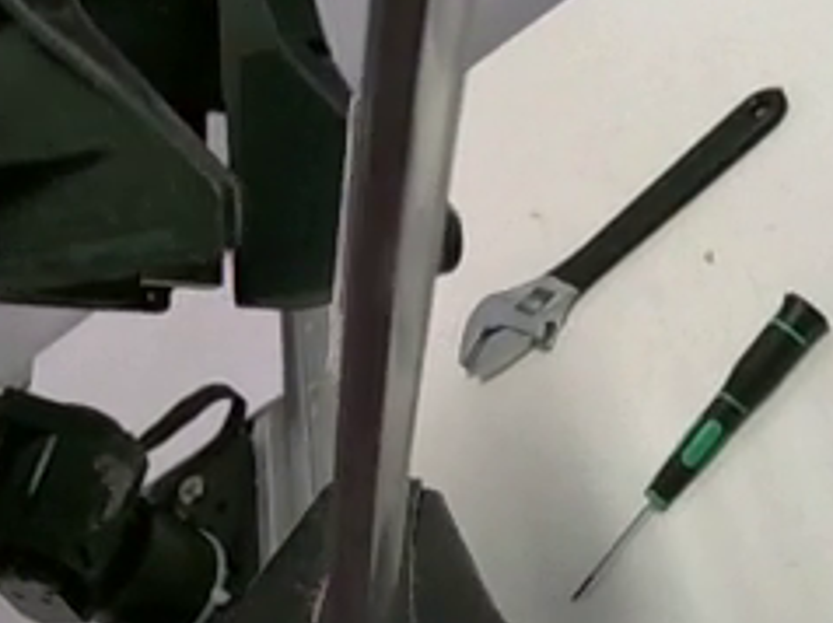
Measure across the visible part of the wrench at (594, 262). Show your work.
Actual size ≈ 18.5 cm
Opposite edges: (464, 363), (783, 118)
Size in pixels = √((783 - 464)² + (363 - 118)²) = 402 px
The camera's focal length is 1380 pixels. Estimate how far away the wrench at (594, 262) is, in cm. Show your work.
Distance = focal length × actual size / size in pixels = 1380 × 18.5 / 402 = 63.5 cm
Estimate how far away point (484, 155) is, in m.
0.755
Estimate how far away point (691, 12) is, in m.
0.708
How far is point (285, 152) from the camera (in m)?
0.326
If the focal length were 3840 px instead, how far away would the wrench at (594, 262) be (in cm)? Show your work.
Distance = focal length × actual size / size in pixels = 3840 × 18.5 / 402 = 176.7 cm
